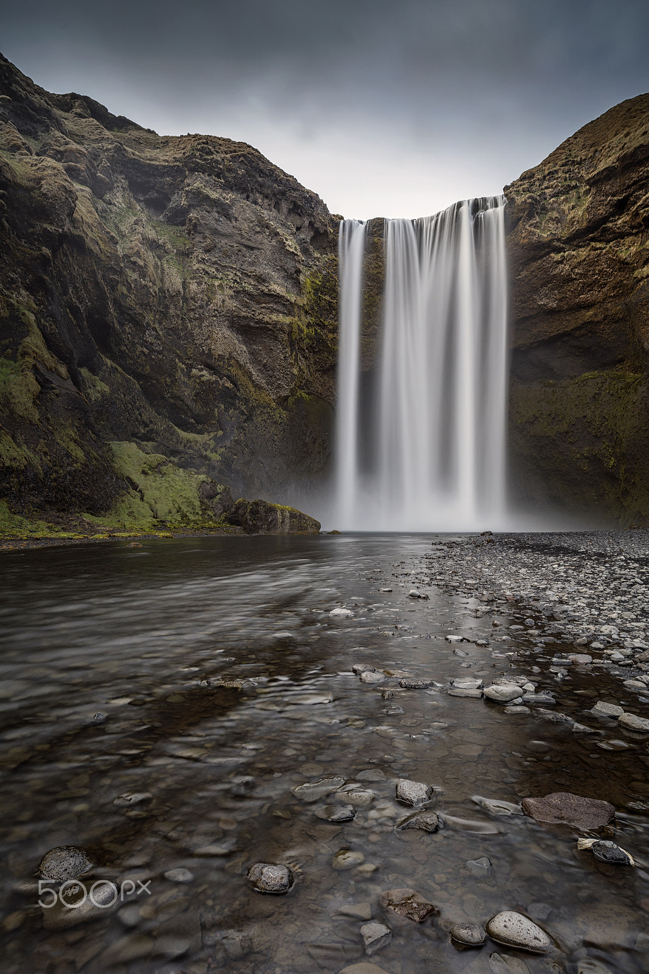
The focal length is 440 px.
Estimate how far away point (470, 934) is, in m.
1.458
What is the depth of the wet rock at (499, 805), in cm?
220.1
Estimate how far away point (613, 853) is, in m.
1.818
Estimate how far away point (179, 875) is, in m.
1.719
